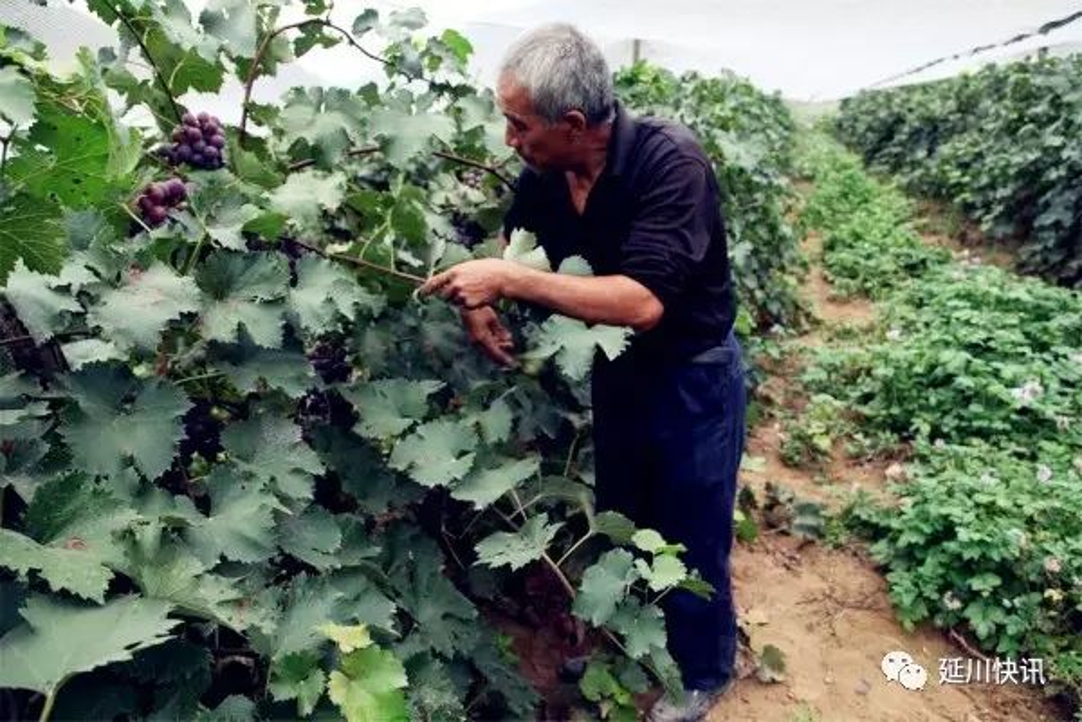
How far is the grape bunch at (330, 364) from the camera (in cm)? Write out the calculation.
Endpoints: (331, 338), (331, 383)
Physical size ≈ 11.4 cm
Apparent size = 383 - 338 = 45 px
Focal length ≈ 900 px
Distance = focal length × physical size / apparent size = 900 × 11.4 / 45 = 228.0 cm
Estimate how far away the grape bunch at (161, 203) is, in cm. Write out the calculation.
Endpoints: (139, 219), (180, 179)
Physical size ≈ 11.0 cm
Apparent size = √((180 - 139)² + (219 - 179)²) = 57 px
Distance = focal length × physical size / apparent size = 900 × 11.0 / 57 = 173.7 cm
